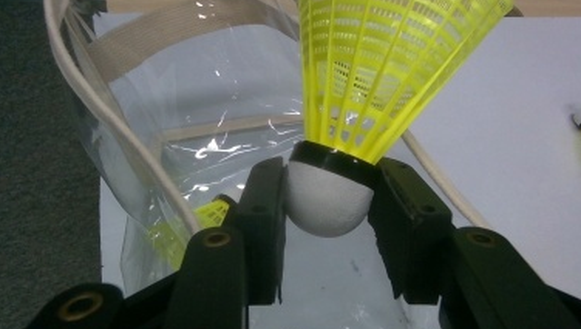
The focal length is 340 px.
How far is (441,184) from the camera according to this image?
13.3cm

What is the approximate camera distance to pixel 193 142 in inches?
12.63

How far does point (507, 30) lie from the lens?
1.487 ft

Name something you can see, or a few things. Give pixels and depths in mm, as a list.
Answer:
- yellow shuttlecock (328, 201): 91 mm

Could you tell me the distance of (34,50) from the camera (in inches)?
40.08

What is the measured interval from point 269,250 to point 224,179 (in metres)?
0.248

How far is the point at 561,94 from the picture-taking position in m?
0.435

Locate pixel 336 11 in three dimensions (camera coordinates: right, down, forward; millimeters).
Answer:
(11, -38, 82)

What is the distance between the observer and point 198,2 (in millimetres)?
237

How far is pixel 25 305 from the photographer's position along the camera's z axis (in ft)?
2.694

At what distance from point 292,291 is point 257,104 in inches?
7.23

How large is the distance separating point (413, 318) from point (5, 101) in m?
1.172

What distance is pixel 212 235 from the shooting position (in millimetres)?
70

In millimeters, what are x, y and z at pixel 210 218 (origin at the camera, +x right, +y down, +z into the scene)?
(-63, 43, 266)

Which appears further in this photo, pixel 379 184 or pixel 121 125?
pixel 121 125

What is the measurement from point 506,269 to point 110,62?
217 mm

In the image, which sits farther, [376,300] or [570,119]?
[570,119]

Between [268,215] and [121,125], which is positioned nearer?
[268,215]
